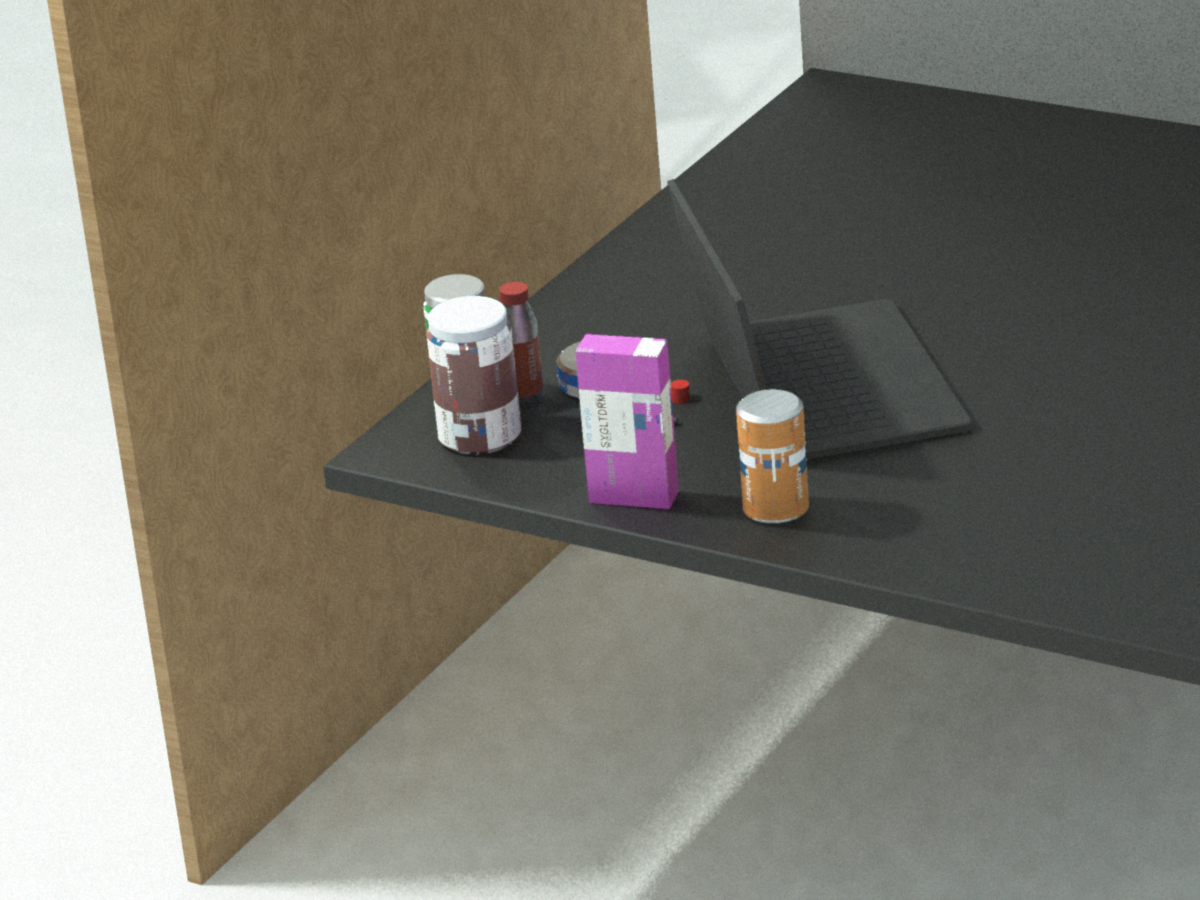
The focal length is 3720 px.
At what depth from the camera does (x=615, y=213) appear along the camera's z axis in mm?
4857

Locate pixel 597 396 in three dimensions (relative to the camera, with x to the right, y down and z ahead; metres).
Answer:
(-0.002, -0.053, 3.714)

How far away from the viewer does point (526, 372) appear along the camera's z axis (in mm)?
3948

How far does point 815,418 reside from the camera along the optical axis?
3873 millimetres

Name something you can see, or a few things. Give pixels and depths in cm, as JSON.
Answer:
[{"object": "cap", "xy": [680, 391], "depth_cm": 394.5}, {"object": "laptop", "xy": [826, 360], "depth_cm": 398.5}]

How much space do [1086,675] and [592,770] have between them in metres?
0.619

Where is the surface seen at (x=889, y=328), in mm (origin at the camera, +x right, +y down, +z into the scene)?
(314, -132, 4042)

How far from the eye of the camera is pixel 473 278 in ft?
12.921

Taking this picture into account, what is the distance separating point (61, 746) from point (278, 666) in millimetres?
382

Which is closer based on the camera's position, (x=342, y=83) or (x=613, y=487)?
(x=613, y=487)

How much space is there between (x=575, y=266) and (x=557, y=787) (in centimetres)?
62.8

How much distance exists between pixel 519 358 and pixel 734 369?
0.747 feet

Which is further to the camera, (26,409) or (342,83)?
(26,409)

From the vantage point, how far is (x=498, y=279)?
462.6cm

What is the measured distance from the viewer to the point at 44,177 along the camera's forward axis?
609.6 centimetres

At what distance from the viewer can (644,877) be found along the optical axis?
4.238 metres

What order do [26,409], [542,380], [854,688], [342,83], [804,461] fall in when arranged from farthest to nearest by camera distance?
[26,409] > [854,688] > [342,83] > [542,380] > [804,461]

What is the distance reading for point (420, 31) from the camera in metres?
4.364
